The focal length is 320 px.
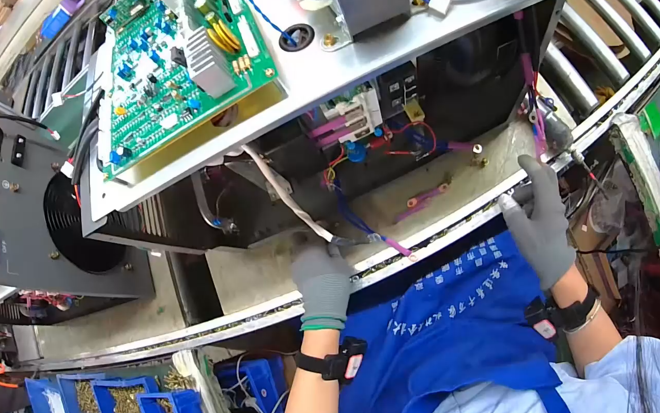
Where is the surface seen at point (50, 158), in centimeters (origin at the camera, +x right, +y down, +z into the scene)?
(-47.4, -6.4, 38.3)

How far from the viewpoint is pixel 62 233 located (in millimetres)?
373

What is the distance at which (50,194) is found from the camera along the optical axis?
0.367 m

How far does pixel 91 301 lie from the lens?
1.857 feet

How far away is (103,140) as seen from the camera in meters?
0.227

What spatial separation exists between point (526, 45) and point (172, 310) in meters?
0.692

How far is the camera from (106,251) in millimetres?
457

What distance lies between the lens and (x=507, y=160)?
17.51 inches

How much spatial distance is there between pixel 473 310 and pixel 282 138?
0.449 metres

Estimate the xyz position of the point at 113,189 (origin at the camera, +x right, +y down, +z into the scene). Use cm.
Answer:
(-20.0, -1.0, 24.7)

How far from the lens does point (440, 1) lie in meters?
0.187

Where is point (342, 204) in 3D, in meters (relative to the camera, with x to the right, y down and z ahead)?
(0.018, -0.002, 0.461)

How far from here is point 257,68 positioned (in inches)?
7.93

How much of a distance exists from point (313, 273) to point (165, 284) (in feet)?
1.088

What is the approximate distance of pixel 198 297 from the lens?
606mm
